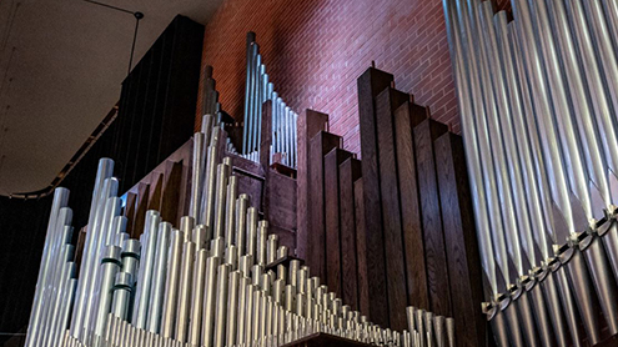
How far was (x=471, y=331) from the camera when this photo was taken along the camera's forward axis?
2.97 metres

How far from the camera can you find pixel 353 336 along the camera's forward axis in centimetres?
282

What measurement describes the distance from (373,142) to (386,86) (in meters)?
0.41

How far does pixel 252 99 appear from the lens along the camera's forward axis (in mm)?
6167

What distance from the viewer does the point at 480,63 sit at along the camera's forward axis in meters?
3.51

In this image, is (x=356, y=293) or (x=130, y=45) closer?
(x=356, y=293)

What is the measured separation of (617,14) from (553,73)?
33cm

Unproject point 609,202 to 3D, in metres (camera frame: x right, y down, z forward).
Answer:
(1.01, 0.10, 2.45)

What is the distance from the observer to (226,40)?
826 cm

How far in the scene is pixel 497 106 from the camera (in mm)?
3265

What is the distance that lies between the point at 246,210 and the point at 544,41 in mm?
1885

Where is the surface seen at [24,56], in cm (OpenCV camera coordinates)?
(-373, -153, 955)

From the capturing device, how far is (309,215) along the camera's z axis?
13.9 feet

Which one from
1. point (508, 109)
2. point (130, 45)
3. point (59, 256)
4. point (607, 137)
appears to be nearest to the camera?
point (607, 137)

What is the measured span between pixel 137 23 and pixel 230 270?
20.6 feet

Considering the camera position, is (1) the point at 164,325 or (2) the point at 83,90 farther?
(2) the point at 83,90

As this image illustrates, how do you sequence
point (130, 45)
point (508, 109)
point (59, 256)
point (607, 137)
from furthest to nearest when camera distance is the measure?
point (130, 45)
point (59, 256)
point (508, 109)
point (607, 137)

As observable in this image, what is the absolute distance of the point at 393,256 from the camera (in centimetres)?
353

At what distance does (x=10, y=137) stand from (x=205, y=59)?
13.4 feet

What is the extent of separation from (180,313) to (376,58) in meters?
2.41

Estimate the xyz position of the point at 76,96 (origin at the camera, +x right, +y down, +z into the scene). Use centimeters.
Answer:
(-329, -109, 1031)

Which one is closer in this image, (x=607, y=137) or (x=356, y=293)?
(x=607, y=137)

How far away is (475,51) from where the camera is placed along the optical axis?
359 centimetres
